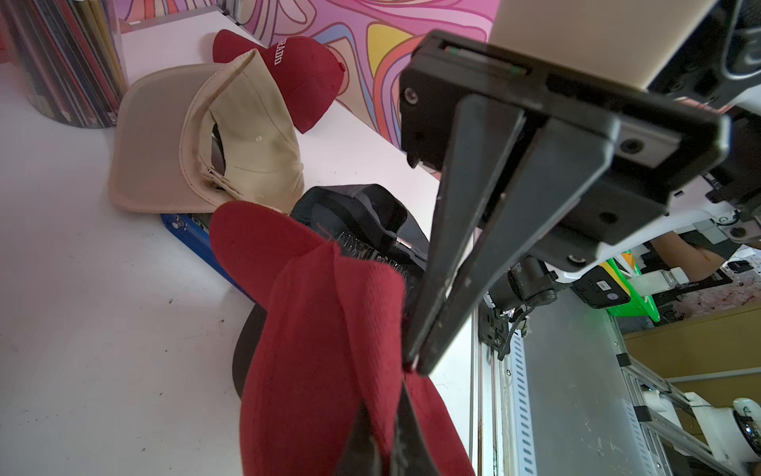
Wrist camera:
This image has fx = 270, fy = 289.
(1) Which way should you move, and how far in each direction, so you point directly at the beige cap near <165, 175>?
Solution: Left: 9.5 inches, up: 0.3 inches.
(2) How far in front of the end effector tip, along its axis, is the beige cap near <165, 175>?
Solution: ~9.0 inches.
